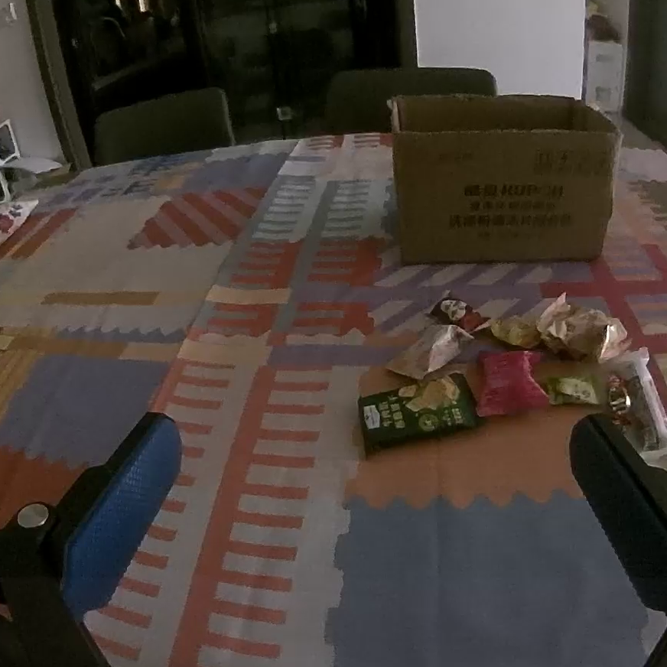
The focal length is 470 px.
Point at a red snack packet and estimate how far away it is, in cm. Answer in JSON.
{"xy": [510, 390], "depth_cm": 33.3}
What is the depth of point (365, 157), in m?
0.786
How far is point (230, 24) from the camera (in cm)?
152.3
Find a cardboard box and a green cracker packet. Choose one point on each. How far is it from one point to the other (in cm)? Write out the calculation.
Cardboard box: at (493, 176), depth ≈ 43.8 cm
Green cracker packet: at (438, 407), depth ≈ 33.4 cm
Gap in the image plane ≈ 20.6 cm
Depth gap = 43.8 - 33.4 = 10.4 cm
Distance = √(gap in the image plane² + depth gap²) = √(20.6² + 10.4²) = 23.1 cm
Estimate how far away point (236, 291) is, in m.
0.501
